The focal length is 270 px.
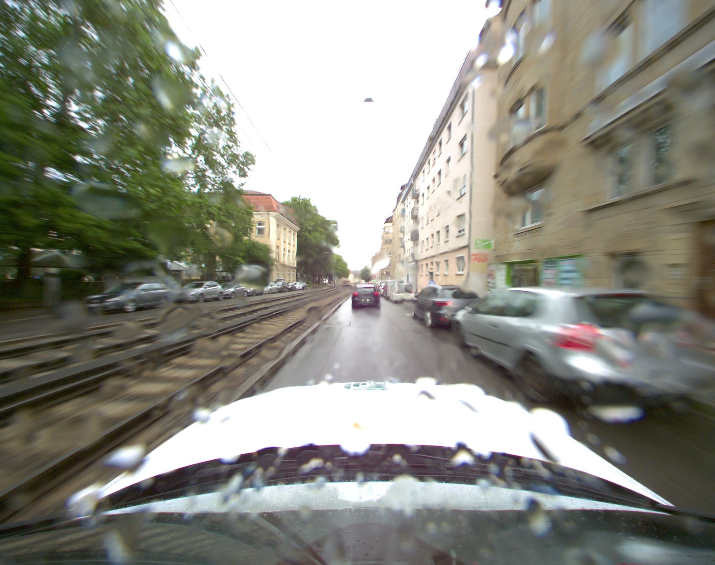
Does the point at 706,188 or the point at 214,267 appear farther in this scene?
the point at 214,267

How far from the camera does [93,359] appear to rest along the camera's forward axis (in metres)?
5.15

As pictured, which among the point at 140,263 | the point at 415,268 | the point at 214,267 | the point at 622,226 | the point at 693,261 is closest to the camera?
the point at 693,261

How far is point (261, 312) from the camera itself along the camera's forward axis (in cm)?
1254

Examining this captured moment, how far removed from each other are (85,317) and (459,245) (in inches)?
811

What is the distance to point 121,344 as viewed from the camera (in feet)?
19.5

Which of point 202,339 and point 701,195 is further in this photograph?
point 202,339

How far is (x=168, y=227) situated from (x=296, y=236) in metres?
46.2

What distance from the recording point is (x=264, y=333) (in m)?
8.35

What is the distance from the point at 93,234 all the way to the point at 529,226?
18.0m

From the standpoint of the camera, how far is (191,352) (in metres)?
5.93

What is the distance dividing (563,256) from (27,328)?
17.6m

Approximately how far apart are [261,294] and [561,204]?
28.8 meters

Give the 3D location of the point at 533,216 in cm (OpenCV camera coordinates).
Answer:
(707, -264, 1106)

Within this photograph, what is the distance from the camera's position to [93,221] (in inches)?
432

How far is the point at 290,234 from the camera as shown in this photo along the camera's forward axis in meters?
58.9

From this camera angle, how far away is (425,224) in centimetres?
3008

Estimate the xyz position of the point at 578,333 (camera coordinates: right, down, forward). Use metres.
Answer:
(2.47, 0.60, 3.05)

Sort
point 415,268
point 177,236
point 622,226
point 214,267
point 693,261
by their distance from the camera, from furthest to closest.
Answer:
point 415,268 → point 214,267 → point 177,236 → point 622,226 → point 693,261

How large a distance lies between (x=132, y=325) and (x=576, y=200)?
14.9m

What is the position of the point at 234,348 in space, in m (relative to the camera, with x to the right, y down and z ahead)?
(-3.05, 1.59, 6.39)

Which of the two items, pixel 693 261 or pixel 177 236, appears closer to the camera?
pixel 693 261

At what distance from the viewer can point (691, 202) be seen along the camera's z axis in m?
5.42
